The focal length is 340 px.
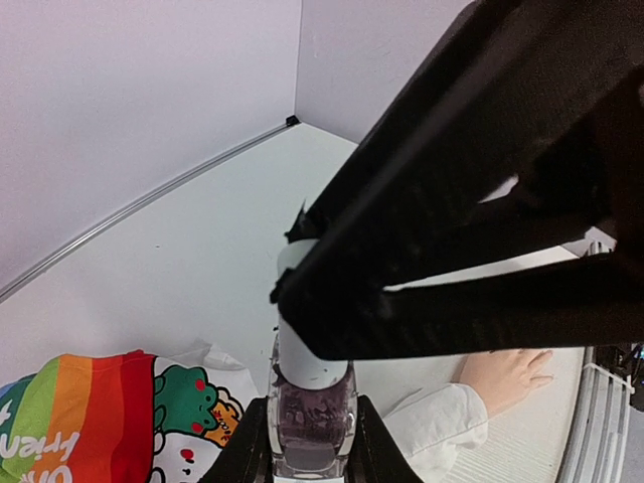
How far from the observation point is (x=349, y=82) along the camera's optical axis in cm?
69.5

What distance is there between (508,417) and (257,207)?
1.531 ft

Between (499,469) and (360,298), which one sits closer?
(360,298)

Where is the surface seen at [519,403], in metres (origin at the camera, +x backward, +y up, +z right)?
(-0.323, -0.199, 0.245)

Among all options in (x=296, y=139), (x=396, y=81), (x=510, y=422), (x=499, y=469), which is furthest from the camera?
(x=296, y=139)

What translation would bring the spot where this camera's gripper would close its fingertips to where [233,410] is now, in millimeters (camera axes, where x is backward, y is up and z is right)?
(-185, -107, -72)

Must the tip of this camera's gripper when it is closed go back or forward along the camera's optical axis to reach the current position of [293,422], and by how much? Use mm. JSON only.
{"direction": "back", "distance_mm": 23}

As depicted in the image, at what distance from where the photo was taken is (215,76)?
581mm

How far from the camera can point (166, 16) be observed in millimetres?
432

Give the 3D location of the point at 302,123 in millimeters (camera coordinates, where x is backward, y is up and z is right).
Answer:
(-794, 268, -26)

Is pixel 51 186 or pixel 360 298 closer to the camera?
pixel 360 298

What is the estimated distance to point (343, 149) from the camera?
71.3 cm

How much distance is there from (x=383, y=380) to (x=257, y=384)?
0.449ft

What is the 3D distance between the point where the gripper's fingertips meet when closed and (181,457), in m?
0.180

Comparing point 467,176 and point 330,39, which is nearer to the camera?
point 467,176

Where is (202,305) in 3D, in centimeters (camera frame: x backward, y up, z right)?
(-40.3, -8.6, -13.6)

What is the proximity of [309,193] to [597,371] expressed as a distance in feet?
1.769

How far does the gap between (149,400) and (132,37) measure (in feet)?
1.590

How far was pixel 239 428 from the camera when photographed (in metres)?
0.072

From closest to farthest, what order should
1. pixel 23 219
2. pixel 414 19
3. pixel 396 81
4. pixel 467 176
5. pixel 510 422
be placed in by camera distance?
1. pixel 467 176
2. pixel 510 422
3. pixel 23 219
4. pixel 414 19
5. pixel 396 81

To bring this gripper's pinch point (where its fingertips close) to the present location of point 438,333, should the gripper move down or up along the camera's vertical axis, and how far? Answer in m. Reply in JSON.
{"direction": "up", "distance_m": 0.037}

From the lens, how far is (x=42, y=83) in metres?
0.330

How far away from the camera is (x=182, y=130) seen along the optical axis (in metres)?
0.581

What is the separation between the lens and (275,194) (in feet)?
1.889

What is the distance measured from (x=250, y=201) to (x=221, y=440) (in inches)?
15.53

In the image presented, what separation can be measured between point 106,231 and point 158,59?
11.38 inches

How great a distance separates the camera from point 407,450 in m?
0.246
